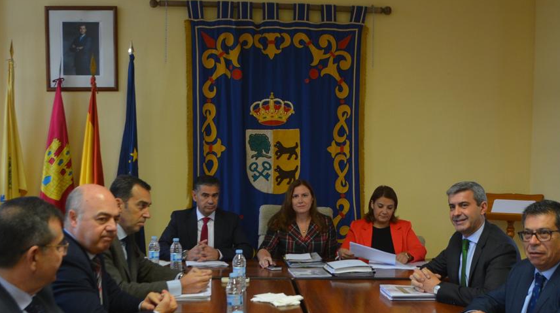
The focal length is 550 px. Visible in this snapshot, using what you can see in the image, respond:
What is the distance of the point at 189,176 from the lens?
5.08m

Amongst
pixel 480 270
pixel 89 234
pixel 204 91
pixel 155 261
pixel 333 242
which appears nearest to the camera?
pixel 89 234

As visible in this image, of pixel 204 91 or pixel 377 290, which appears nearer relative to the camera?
pixel 377 290

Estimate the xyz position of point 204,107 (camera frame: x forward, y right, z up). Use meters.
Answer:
(5.11, -0.69, 0.45)

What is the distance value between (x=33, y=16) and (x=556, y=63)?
4666mm

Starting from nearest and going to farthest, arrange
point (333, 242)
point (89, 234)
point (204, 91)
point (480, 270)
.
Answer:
point (89, 234), point (480, 270), point (333, 242), point (204, 91)

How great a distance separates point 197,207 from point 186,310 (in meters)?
1.80

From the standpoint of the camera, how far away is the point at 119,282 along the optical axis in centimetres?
268

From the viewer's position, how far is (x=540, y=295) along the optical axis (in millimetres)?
2192

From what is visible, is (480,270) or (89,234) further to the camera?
(480,270)

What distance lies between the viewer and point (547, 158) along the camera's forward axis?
5.00 m

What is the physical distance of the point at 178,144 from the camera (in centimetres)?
514

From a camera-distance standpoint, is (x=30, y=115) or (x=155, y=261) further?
(x=30, y=115)

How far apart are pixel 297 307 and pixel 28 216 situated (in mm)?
1382

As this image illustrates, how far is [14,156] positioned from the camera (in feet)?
15.3

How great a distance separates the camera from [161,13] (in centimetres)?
511

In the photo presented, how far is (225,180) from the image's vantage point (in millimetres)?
5095

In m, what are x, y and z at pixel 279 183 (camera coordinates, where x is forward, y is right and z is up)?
(5.15, 0.00, -0.26)

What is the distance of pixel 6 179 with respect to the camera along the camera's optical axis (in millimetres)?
4574

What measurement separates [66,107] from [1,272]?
11.9 ft

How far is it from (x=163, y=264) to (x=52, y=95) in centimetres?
226

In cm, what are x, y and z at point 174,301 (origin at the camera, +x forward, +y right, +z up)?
(225, -43, -59)

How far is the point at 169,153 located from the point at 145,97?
0.55 meters
